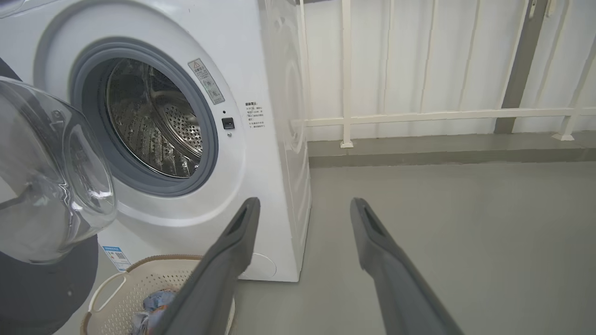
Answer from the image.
Quick one: depth of the surface at x=322, y=235? Use millimetres. No need to be exact.
767 millimeters

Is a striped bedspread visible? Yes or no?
no

Checking: how far is the surface at x=119, y=78 from my camera right now? Use millimetres. No need to be exact.
540 millimeters

What's the distance to the basket from the camera position? Use millimetres. No need to be exact.
513 millimeters

